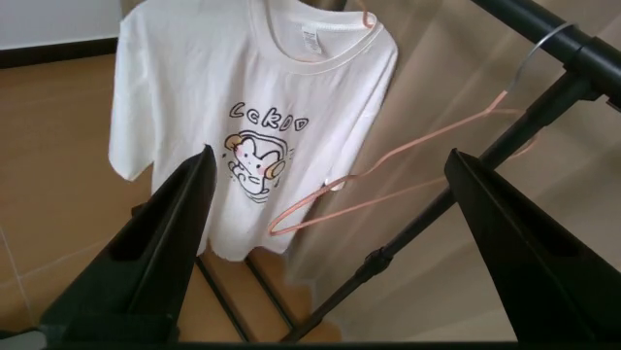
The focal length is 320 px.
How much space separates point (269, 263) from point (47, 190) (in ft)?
2.99

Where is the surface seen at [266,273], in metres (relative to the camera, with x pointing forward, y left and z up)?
(1.276, 0.178, -0.395)

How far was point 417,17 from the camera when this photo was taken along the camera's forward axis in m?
0.53

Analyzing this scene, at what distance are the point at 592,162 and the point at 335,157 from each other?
0.46m

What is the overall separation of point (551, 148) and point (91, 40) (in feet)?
6.19

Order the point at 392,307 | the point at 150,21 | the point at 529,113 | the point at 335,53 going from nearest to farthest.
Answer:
1. the point at 529,113
2. the point at 150,21
3. the point at 335,53
4. the point at 392,307

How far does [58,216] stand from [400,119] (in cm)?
127.2

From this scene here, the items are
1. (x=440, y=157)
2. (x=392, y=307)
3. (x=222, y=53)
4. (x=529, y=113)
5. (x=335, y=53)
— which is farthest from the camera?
(x=392, y=307)

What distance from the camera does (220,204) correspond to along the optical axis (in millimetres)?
759

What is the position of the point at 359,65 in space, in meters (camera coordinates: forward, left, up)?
(0.564, -0.087, 0.194)

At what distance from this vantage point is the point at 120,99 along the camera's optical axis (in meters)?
0.46

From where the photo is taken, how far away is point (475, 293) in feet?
2.13

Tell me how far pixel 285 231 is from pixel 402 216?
1.102ft

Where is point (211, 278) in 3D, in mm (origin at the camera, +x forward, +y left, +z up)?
(1195, 376, -390)

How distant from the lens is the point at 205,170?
0.13 m

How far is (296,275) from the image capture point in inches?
49.22

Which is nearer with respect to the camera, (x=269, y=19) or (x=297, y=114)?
(x=269, y=19)

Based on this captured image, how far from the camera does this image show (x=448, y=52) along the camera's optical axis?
524 mm

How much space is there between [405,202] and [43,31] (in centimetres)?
172.2

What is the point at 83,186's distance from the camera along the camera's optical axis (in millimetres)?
1264

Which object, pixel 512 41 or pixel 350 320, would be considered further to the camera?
pixel 350 320

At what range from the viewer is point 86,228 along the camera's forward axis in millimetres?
1176

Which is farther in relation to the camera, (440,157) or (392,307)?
(392,307)
